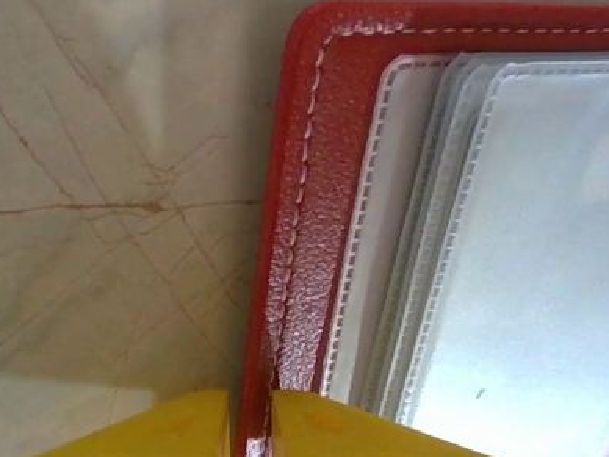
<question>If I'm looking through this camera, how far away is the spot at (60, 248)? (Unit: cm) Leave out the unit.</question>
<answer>7.3</answer>
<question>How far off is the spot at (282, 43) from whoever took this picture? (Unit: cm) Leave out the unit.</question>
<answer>7.2</answer>
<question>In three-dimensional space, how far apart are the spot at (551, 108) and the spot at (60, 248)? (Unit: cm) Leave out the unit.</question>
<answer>6.6</answer>
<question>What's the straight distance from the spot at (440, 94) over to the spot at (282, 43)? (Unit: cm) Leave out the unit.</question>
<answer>2.2</answer>
